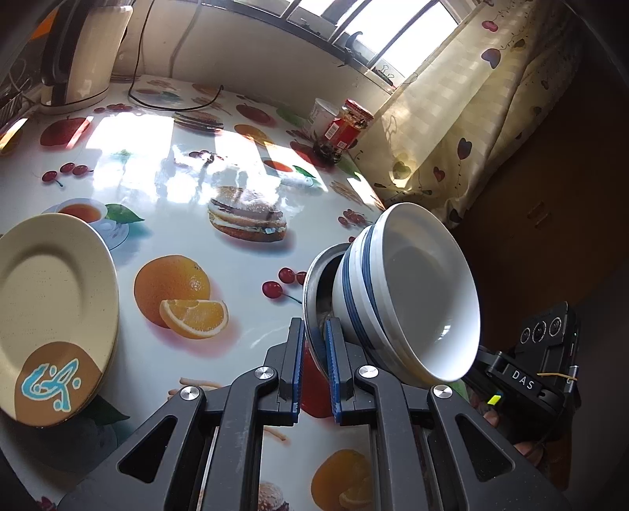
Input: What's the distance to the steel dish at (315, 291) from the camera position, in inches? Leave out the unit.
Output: 5.1
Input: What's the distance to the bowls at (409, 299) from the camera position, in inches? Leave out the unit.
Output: 6.0
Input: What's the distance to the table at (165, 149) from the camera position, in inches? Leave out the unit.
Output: 9.2
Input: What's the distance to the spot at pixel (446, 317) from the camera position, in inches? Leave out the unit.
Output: 6.0
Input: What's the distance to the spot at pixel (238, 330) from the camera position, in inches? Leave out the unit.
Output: 7.1
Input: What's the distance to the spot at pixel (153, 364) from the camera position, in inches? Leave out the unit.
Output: 5.0
